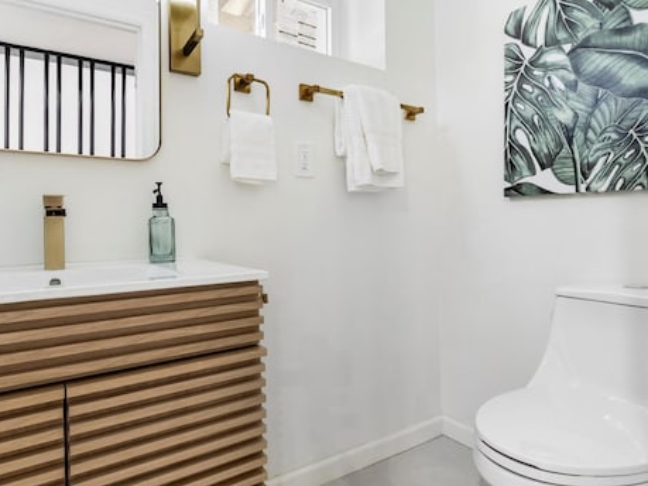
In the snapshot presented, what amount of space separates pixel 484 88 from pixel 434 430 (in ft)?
5.07

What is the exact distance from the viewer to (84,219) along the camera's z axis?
46.1 inches

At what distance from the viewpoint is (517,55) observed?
5.79ft

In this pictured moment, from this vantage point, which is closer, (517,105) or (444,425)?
(517,105)

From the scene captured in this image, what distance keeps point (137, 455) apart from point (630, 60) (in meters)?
1.81

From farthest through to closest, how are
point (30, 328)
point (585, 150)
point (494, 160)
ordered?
1. point (494, 160)
2. point (585, 150)
3. point (30, 328)

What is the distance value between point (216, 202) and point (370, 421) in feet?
3.72

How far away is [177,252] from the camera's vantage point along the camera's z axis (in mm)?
1342

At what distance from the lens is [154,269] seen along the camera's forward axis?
1.14 meters

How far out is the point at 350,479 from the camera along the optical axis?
175 centimetres

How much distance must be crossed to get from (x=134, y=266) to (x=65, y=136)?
417mm

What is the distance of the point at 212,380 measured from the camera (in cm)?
101

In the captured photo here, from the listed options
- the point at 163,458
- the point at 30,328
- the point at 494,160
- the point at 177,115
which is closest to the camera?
the point at 30,328

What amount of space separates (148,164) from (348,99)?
0.81 meters

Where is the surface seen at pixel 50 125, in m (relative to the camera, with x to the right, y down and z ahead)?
(-0.76, -0.33, 1.11)

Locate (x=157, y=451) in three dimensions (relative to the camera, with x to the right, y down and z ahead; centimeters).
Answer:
(-36, 45, 93)

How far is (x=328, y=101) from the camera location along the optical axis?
1.72 metres

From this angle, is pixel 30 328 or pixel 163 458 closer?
pixel 30 328

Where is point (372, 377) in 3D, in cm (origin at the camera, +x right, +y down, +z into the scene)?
(19, 56, 188)

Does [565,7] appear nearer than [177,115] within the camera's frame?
No

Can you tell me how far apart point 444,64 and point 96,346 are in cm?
190

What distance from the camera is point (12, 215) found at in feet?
3.48

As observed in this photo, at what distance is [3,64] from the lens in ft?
3.43
